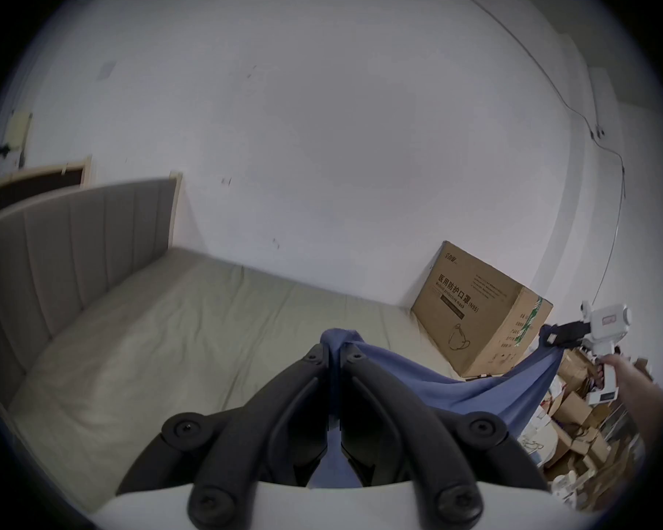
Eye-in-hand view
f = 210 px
[request] Can you tell how far the surface at (x=382, y=166) is from the camera? Report lengths in inches. Tell me briefly.
[reply] 37.3 in, roughly.
[request] Can you tell how far the surface at (x=198, y=194) is from the camera? Report lengths in inches. Tell me briefly.
[reply] 34.4 in, roughly.
[request] Can you tell how far the surface at (x=276, y=263) is from the camera? Report lengths in inches. Tell me briefly.
[reply] 42.1 in, roughly.
[request] Can you tell how far the surface at (x=202, y=354) is from the camera? Report lengths in inches. Tell me briefly.
[reply] 18.7 in, roughly.
[request] Can you tell how far the surface at (x=265, y=408) is from the camera? Report lengths in inches. Tell me briefly.
[reply] 2.2 in, roughly.
[request] Can you tell how far the surface at (x=211, y=163) is from the camera? Report lengths in inches. Tell me briefly.
[reply] 32.6 in, roughly.
[request] how about the surface at (x=372, y=308), is it farther than 20 in from the camera
Write 1 for yes and 0 for no.
[reply] 1
